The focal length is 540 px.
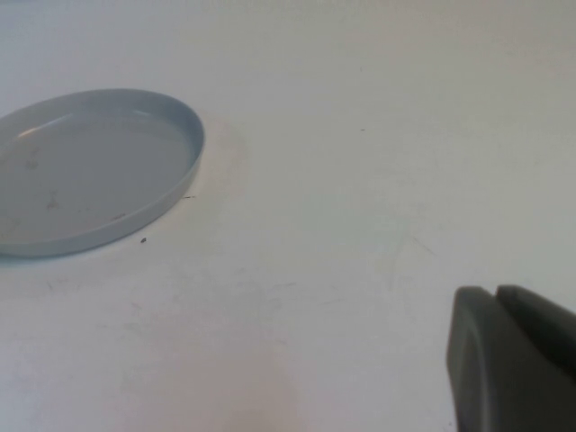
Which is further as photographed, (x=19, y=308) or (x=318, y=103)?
(x=318, y=103)

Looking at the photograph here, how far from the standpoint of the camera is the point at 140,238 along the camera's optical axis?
35.5 centimetres

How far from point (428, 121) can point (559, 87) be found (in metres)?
0.13

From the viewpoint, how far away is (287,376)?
0.879 feet

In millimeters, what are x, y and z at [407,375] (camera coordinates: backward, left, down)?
(-264, -58, 71)

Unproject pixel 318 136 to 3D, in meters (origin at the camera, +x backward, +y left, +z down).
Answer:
(-0.438, -0.026, -0.073)

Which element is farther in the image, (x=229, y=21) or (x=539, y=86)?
(x=229, y=21)

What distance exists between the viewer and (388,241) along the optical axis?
337mm

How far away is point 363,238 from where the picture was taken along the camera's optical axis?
34.1cm

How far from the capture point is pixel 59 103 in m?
0.48

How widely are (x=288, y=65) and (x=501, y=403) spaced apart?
0.51 meters

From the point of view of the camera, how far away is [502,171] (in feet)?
1.26

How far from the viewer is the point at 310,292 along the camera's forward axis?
30.9 centimetres

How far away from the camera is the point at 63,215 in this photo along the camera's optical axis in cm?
37.7

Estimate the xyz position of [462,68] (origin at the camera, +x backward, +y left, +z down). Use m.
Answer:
(-0.512, -0.164, -0.148)

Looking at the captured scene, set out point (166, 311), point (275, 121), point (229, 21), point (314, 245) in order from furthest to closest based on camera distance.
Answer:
point (229, 21) > point (275, 121) > point (314, 245) > point (166, 311)

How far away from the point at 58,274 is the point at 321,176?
18.7 cm

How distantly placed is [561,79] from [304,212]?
11.16 inches

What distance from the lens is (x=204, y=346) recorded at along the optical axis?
28.5 centimetres

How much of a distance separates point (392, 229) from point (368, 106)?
0.16m

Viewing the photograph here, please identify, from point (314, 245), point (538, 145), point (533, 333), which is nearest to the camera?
point (533, 333)

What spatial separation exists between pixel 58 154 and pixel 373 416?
32.4 cm

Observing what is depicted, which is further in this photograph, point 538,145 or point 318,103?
point 318,103
